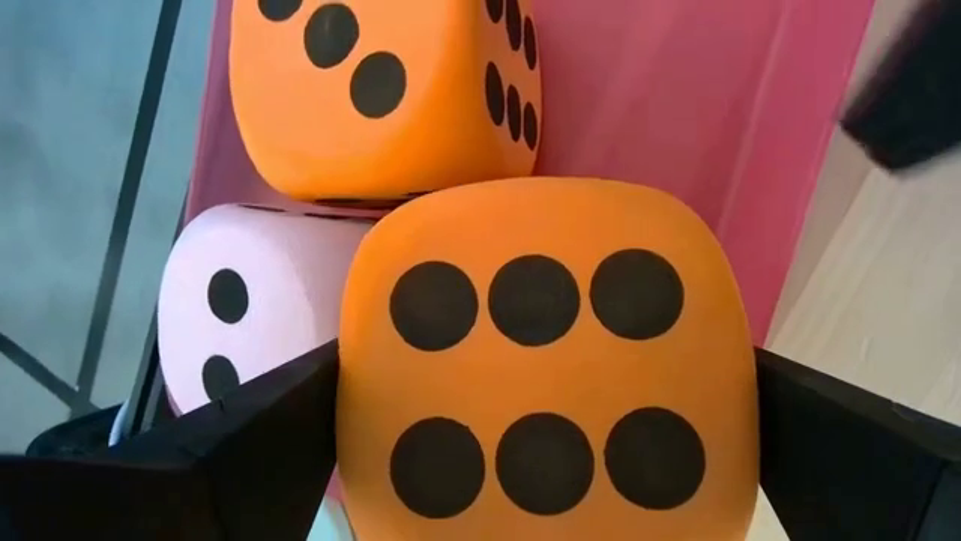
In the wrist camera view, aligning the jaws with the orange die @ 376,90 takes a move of 3.8 centimetres to the left and 5.7 centimetres up.
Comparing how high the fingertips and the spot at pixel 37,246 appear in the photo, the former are lower.
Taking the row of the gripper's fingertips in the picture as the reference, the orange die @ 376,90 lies above it.
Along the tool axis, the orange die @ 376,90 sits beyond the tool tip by 3.7 centimetres.
